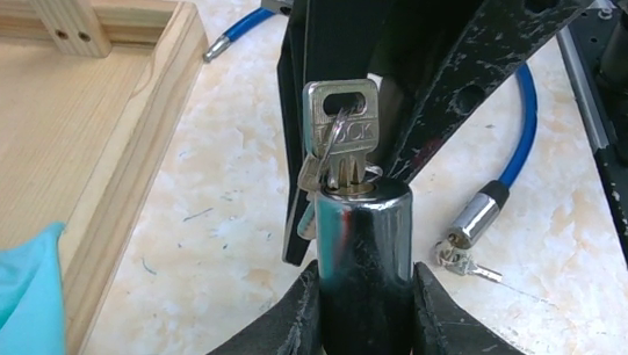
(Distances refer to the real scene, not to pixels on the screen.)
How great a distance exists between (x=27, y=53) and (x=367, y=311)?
0.55 metres

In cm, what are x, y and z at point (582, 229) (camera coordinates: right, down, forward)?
(21.0, 4.0, 37.0)

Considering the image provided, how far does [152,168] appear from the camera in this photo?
433 mm

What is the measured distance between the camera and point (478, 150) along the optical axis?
423 millimetres

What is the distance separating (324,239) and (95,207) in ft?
0.98

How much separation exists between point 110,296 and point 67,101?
0.21 meters

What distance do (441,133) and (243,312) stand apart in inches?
10.15

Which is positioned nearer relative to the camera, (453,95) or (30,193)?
(453,95)

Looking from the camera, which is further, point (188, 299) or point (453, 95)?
point (188, 299)

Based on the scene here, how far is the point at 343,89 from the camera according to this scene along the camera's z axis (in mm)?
106

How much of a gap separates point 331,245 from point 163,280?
0.31 metres

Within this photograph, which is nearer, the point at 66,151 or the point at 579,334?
the point at 579,334

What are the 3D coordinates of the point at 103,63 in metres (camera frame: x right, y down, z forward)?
(-0.203, -0.110, 0.521)

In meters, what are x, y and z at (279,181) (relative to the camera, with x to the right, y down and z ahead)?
(-0.028, 0.004, 0.424)

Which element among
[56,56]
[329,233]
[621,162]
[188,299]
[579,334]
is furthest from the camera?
[56,56]

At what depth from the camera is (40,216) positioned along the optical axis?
1.381ft

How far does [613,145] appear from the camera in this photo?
0.41 meters

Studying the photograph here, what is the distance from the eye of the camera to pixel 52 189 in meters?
0.43

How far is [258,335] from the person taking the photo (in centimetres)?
9.1

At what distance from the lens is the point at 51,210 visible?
423 mm

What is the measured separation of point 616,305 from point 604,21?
1.003 ft

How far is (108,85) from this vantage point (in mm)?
503

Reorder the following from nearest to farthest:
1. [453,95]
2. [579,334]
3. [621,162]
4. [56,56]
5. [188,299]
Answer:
[453,95], [579,334], [188,299], [621,162], [56,56]
